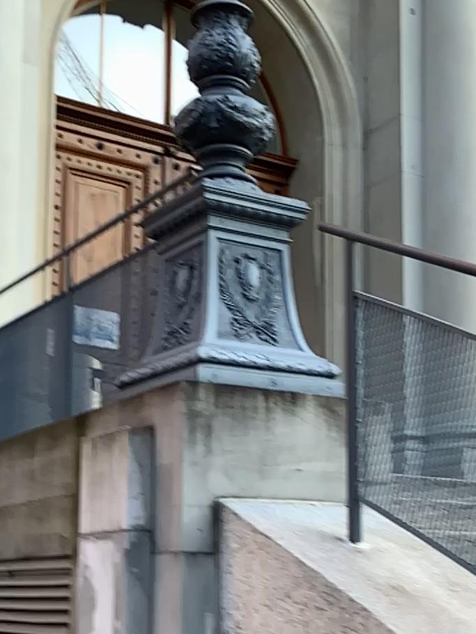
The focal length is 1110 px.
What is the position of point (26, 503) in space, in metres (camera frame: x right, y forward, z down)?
(-0.84, 4.37, 0.74)

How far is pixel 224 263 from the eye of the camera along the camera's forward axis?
4035 millimetres

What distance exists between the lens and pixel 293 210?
4.18 meters

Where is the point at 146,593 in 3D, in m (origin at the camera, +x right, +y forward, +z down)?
(-0.29, 3.49, 0.88)

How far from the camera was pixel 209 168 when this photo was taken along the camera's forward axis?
13.6ft

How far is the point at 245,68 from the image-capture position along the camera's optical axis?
4349 millimetres

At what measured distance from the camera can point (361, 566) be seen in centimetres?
312

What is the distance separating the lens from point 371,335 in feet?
11.3

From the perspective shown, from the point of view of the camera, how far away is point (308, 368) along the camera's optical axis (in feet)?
12.5

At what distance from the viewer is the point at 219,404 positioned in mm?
3702

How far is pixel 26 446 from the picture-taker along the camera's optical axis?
4.41 meters
